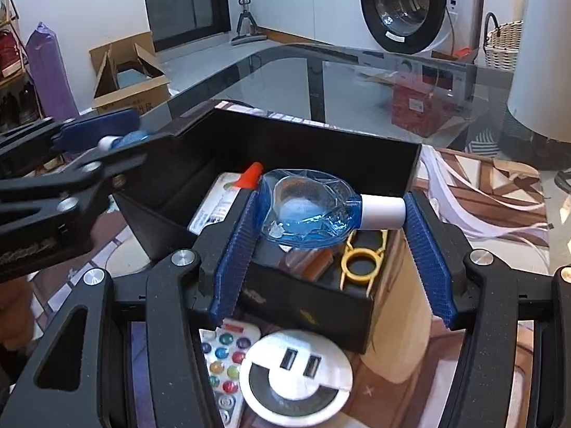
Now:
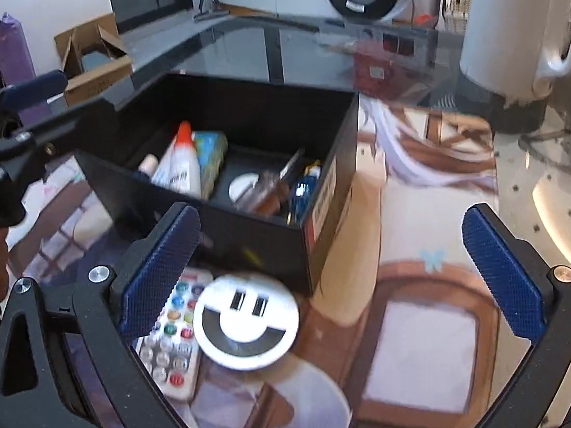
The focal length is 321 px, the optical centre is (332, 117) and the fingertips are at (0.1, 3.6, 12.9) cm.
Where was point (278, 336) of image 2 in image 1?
[330, 395]
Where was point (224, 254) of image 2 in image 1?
[275, 310]
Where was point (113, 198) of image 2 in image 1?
[151, 238]
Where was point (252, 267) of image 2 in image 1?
[304, 325]
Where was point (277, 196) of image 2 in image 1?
[330, 249]
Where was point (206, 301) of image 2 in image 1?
[254, 358]
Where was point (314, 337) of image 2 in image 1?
[363, 394]
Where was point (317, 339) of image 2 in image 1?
[367, 395]
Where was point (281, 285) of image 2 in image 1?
[334, 345]
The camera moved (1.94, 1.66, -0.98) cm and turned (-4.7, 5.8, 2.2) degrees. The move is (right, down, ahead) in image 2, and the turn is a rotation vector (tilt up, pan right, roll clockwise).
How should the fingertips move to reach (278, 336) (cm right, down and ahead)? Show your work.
Same point in image 1: (330, 395)
Lens distortion: too large to triangulate
Depth ≈ 13.3 cm
Right of the camera ≈ -2.7 cm
Down from the camera ≈ 11.1 cm
Offset = (right, down, depth) − fingertips = (-2.7, 11.1, 13.3) − (0.1, 3.6, 12.9) = (-2.8, 7.5, 0.4) cm
Is that point where the fingertips would close? no
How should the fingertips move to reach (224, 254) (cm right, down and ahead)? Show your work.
Same point in image 1: (275, 310)
Lens distortion: too large to triangulate
Depth ≈ 16.4 cm
Right of the camera ≈ -6.2 cm
Down from the camera ≈ 7.8 cm
Offset = (right, down, depth) − fingertips = (-6.2, 7.8, 16.4) − (0.1, 3.6, 12.9) = (-6.3, 4.2, 3.5) cm
Is that point where the fingertips would close? no
